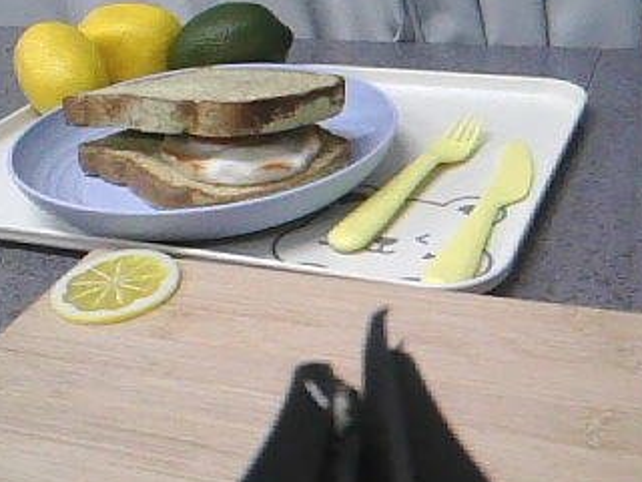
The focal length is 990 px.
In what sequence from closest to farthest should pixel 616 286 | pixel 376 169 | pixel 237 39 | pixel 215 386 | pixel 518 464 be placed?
pixel 518 464 < pixel 215 386 < pixel 616 286 < pixel 376 169 < pixel 237 39

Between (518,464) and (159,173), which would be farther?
(159,173)

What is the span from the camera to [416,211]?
0.53m

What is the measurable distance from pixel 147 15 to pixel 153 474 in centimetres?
43.6

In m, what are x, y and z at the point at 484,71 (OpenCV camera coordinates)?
(0.120, -0.124, 0.713)

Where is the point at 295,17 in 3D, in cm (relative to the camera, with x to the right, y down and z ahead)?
(-2.1, -18.6, 81.1)

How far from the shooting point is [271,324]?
426 millimetres

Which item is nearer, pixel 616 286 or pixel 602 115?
pixel 616 286

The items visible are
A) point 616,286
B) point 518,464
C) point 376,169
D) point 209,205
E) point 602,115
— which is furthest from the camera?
point 602,115

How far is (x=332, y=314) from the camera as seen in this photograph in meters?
0.43

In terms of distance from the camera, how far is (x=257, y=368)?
0.40m

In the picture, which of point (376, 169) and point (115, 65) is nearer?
point (376, 169)

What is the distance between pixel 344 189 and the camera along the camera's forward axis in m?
0.52

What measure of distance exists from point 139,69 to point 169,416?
38.5cm

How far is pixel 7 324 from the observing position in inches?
18.81

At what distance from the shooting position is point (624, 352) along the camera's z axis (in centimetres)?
38.6

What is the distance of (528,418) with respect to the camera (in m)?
0.36

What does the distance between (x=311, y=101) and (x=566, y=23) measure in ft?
0.98

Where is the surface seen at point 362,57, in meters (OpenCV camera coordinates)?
(0.032, -0.143, 0.762)

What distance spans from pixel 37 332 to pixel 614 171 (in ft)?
1.06

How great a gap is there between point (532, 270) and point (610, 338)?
85 millimetres

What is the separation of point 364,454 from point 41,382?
1.099 feet

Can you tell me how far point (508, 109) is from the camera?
2.079 ft
